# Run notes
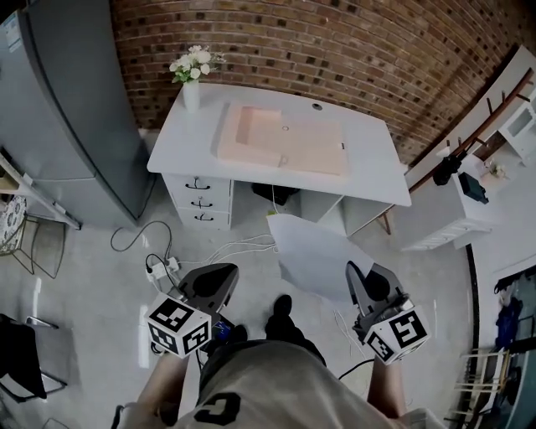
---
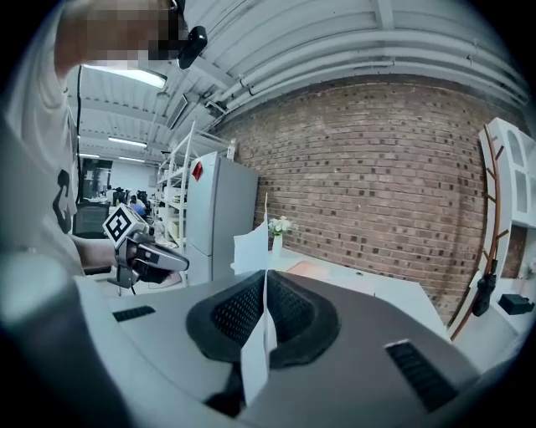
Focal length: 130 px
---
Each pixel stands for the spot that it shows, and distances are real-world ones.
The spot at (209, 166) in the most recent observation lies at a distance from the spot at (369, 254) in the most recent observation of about 143.7 cm.
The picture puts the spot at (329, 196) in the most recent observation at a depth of 98.3 cm.
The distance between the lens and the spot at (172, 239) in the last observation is 195.1 cm.
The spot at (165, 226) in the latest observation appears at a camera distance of 190.5 cm.
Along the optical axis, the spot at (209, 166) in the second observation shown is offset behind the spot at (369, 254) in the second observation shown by 19.3 cm.
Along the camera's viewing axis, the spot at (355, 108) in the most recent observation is 81.7 cm out.
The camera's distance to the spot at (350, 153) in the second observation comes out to 87.5 cm.
